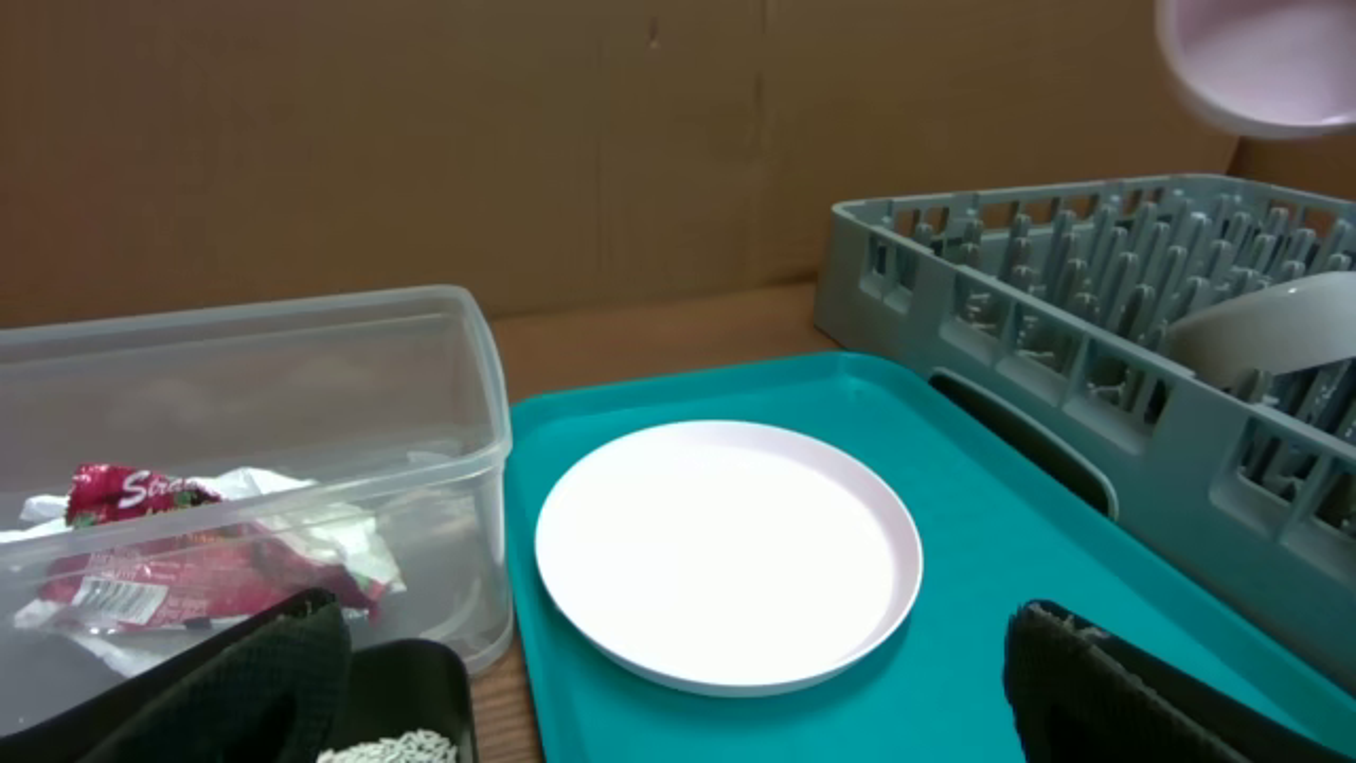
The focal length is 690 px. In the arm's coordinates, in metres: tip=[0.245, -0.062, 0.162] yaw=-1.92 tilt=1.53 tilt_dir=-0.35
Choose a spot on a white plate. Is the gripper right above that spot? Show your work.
White plate: at (732, 549)
Spot straight below the gripper: below the image
Offset right in the image ≈ 0.031 m
Offset up in the image ≈ 0.201 m
Image right, in the arm's axes = (cos(yaw), sin(yaw)) = (cos(-1.92), sin(-1.92)) = (-0.342, -0.940)
Image up, in the arm's axes = (-sin(yaw), cos(yaw)) = (0.940, -0.342)
Move = offset right × image right + offset up × image up = 0.031 × (-0.342, -0.940) + 0.201 × (0.940, -0.342) = (0.178, -0.098) m
New position = tip + move = (0.245, -0.062) + (0.178, -0.098) = (0.423, -0.160) m
Length of the move = √(0.178² + (-0.098)²) = 0.203 m
Lined up (within 0.02 m)? 0.203 ≥ 0.02, so no
